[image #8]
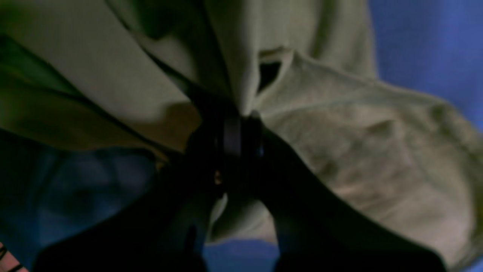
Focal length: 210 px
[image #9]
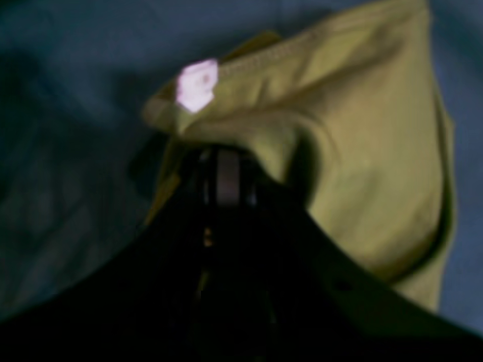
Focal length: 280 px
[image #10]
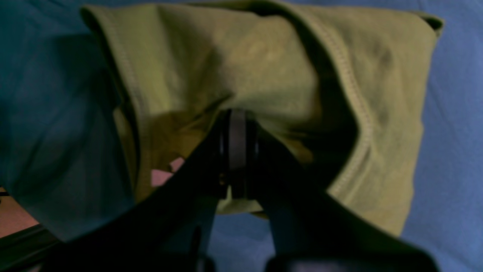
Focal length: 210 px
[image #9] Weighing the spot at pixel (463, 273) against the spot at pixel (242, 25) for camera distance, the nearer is the spot at pixel (463, 273).
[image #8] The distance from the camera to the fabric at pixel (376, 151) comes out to 12.4 cm.
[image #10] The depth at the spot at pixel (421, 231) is 17.3 cm.
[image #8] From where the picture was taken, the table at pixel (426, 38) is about 11.7 cm away.
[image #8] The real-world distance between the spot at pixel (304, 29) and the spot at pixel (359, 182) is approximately 9.4 cm.
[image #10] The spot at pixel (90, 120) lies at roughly 18.4 cm from the camera.
